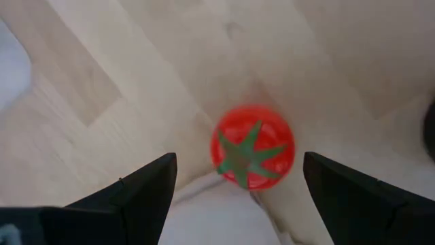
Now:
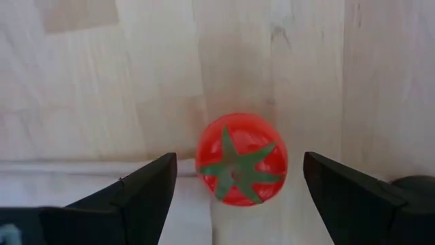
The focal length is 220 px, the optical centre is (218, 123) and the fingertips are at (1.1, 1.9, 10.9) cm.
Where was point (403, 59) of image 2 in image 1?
out of view
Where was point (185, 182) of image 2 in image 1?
[221, 188]
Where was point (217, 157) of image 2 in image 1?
[224, 155]
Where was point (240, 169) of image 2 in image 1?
[245, 157]
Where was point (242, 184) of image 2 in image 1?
[255, 168]
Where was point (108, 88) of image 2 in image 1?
[138, 143]
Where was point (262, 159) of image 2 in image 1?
[262, 141]
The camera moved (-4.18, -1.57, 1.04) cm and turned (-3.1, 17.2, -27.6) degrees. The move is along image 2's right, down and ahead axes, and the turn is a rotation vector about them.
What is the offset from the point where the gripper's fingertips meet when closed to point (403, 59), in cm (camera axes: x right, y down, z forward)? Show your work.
In image 1: out of view, so can't triangulate
Depth: about 14.6 cm
Right of the camera = (x - centre x) * depth / focal length = (403 - 218) * 14.6 / 220 = 12.3 cm
Down from the camera = (y - centre y) * depth / focal length = (59 - 123) * 14.6 / 220 = -4.2 cm
From the fingertips = (right, down, depth) - fingertips = (12.3, -4.2, 14.6) - (1.1, 1.9, 10.9) = (11.2, -6.1, 3.7) cm
Would the fingertips close on that exact spot? no
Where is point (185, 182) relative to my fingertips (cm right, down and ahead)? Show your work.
In image 1: (221, 188)
Lens distortion: small
Without the rotation = (221, 188) rotated by (3.1, -17.2, 27.6) degrees = (126, 157)
Disparity in x = 126 - 185 = -59 px
Pixels from centre = 126 - 218 = -92 px
Depth = (focal length * move right - pixels from centre * move ahead) / disparity = (220 * (-4.18) - (-92) * 1.04) / (-59) = (-919.6 - (-95.68)) / (-59) = -823.92 / (-59) = 14.0 cm
Right of the camera = (x - centre x) * depth / focal length = (185 - 218) * 14.0 / 220 = -2.1 cm
Down from the camera = (y - centre y) * depth / focal length = (182 - 123) * 14.0 / 220 = 3.8 cm
From the fingertips = (right, down, depth) - fingertips = (-2.1, 3.8, 14.0) - (1.1, 1.9, 10.9) = (-3.2, 1.9, 3.1) cm
Would the fingertips close on that exact spot? no
